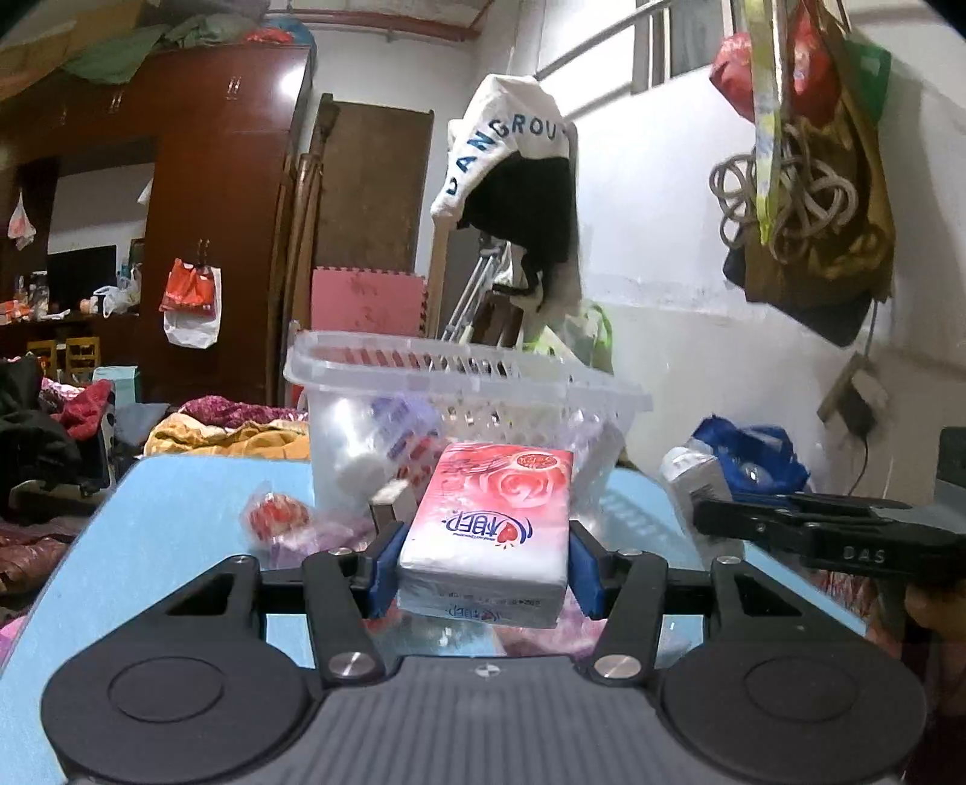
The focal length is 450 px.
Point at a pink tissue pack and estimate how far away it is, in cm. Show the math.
Pixel: (492, 526)
Edge pixels: (410, 526), (569, 540)
Apparent size = sqrt((569 - 410)^2 + (540 - 526)^2) = 160 px
True size ≈ 5.0 cm
Depth = focal length * true size / apparent size = 450 * 5.0 / 160 = 14.1 cm
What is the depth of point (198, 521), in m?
0.280
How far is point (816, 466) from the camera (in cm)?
63.6
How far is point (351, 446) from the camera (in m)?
0.280
